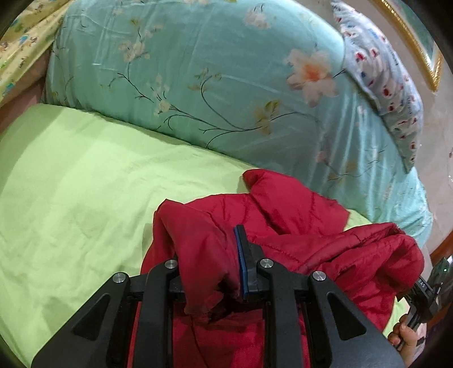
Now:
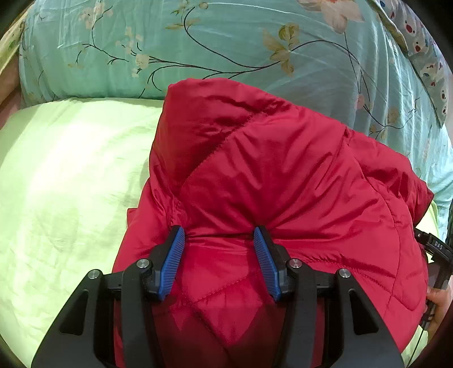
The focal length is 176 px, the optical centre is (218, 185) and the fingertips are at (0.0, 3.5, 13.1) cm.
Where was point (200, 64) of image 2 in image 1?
[205, 120]
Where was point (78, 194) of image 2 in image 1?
[109, 197]
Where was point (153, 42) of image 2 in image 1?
[176, 95]
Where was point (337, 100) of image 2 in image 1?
[300, 155]
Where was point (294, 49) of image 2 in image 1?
[274, 118]
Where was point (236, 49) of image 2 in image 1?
[232, 114]
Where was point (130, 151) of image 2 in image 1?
[150, 175]
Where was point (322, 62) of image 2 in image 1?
[293, 128]
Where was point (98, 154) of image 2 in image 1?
[124, 171]
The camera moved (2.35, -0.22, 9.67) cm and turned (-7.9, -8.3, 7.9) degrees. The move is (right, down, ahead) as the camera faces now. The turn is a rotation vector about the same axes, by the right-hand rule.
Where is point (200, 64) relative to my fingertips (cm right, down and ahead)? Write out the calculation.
Match in image 1: (205, 120)
Lens distortion: too large to triangulate
Depth by eye ≈ 18.0 cm
Right of the camera ≈ -2.2 cm
Down from the camera ≈ -14.9 cm
From the fingertips = (right, down, depth) − fingertips = (-2.2, -14.9, 18.0) − (0.0, 3.5, 13.1) = (-2.2, -18.4, 4.9) cm
Would the fingertips close on that exact spot? no
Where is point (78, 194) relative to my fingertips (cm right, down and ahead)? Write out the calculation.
Match in image 1: (109, 197)
Lens distortion: too large to triangulate
Depth by eye ≈ 14.0 cm
Right of the camera ≈ -14.6 cm
Down from the camera ≈ 0.9 cm
From the fingertips = (right, down, depth) − fingertips = (-14.6, 0.9, 14.0) − (0.0, 3.5, 13.1) = (-14.6, -2.6, 0.9) cm
Would the fingertips close on that exact spot? no
